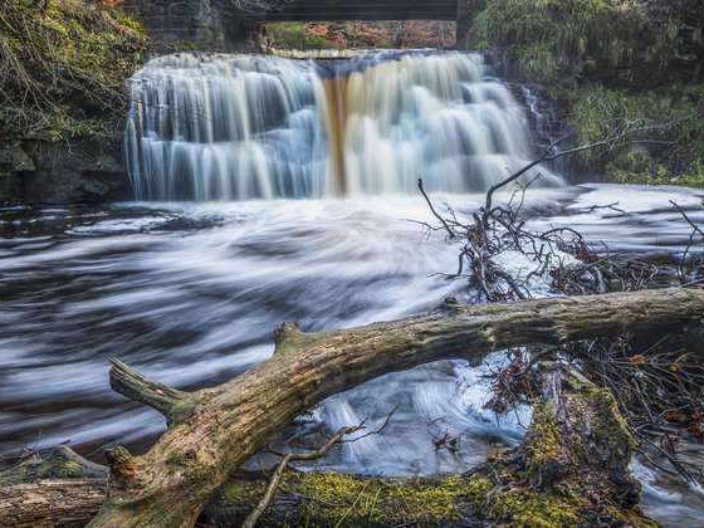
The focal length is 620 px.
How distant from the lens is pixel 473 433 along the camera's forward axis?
9.38ft

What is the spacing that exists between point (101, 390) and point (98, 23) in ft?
29.5

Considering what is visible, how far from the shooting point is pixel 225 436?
67.9 inches

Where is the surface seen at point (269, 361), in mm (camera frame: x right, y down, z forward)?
(-281, 329, 2085)

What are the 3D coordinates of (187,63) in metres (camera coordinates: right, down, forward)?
(-2.88, -3.52, 10.64)

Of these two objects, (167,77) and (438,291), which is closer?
(438,291)

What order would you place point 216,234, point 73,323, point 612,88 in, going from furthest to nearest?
point 612,88
point 216,234
point 73,323

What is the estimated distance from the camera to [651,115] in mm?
11563

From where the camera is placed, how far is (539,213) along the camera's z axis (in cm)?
861

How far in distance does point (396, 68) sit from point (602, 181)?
4051 mm

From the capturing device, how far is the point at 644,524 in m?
1.90

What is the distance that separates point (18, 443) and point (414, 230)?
533 centimetres

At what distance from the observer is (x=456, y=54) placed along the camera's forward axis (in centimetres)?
1252

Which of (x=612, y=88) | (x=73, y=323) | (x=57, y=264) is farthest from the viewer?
(x=612, y=88)

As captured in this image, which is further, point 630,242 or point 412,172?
point 412,172

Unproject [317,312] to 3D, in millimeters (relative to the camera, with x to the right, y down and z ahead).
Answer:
(-277, 372, 4804)

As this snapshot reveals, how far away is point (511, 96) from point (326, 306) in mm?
8205

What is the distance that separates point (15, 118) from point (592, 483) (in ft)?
28.8

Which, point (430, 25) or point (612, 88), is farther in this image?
point (430, 25)

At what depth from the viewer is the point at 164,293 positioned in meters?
5.33

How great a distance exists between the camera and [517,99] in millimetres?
11784

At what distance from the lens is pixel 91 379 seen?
3.60 meters

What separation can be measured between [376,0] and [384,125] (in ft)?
18.2
